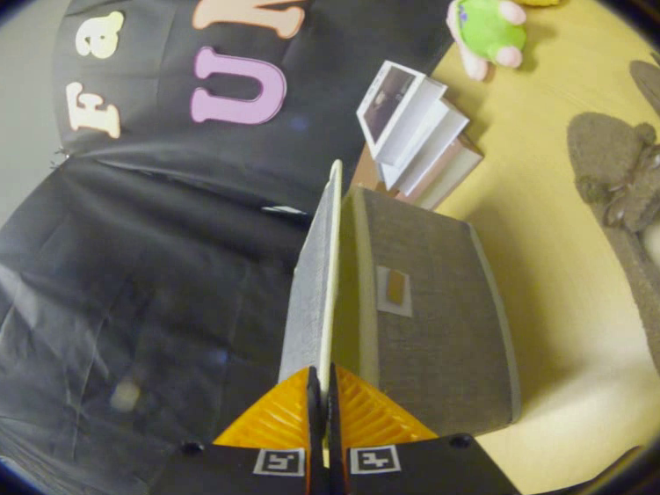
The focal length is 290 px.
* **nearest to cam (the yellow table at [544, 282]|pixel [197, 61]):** yellow table at [544, 282]
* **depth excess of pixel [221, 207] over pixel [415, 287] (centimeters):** 79.5
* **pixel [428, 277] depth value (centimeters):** 23.0
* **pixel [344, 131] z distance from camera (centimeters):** 85.2
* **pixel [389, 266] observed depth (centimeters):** 22.0
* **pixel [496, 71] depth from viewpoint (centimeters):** 30.8
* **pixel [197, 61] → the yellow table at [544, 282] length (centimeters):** 98.8
